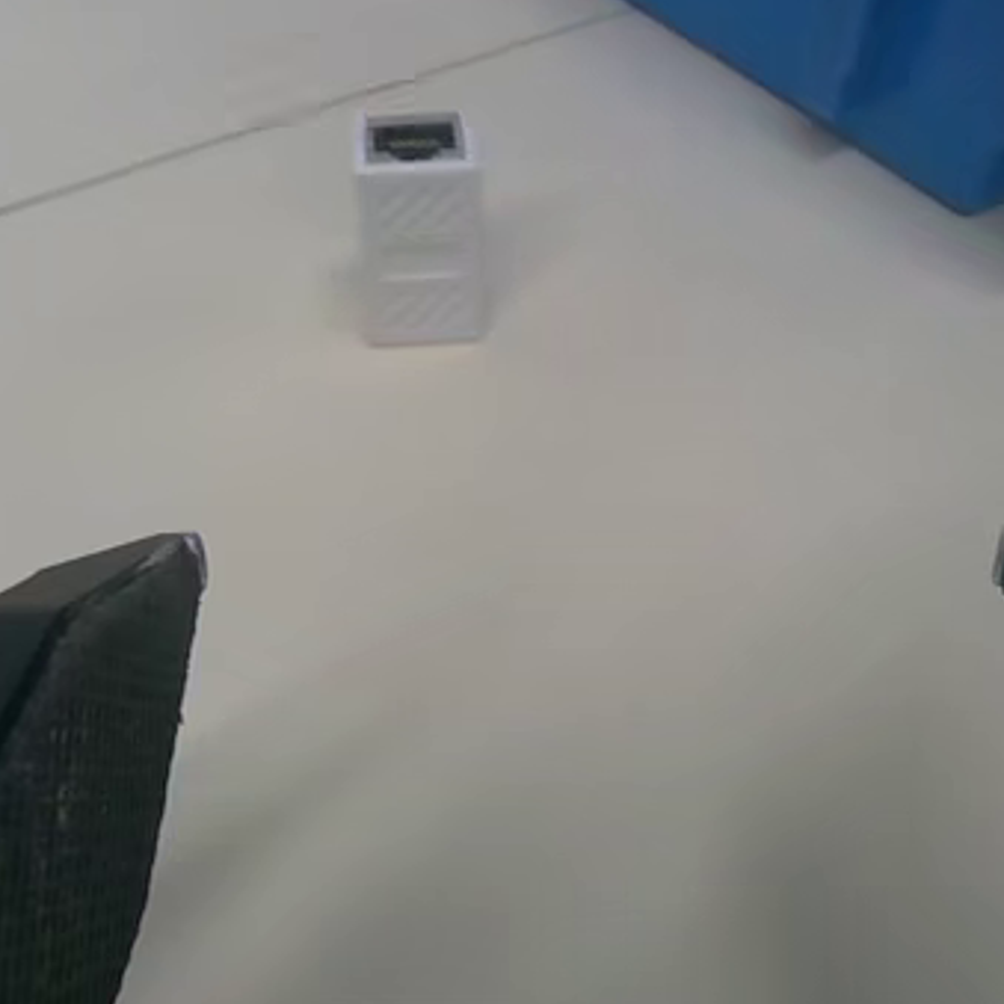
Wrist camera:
camera to the coupler distance pls
No need to be exact.

Roughly 7 inches.

Does a 2 inches opening suffice to grasp the coupler across its width?

Yes.

